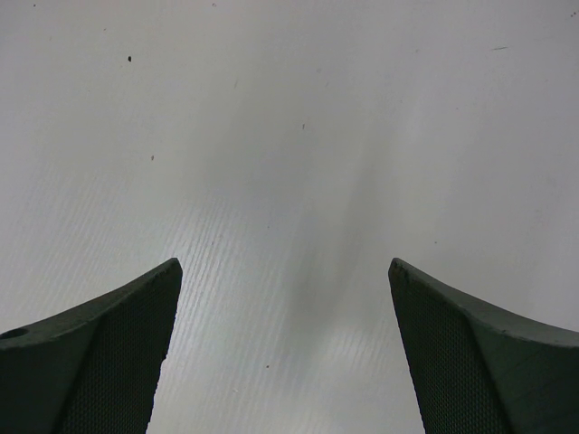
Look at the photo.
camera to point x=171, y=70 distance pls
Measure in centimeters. 28.2
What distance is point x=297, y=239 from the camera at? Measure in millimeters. 257
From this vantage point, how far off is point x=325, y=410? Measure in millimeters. 239
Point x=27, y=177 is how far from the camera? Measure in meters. 0.276
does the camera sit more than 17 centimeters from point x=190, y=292 yes
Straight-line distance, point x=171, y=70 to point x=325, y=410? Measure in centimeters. 28.0
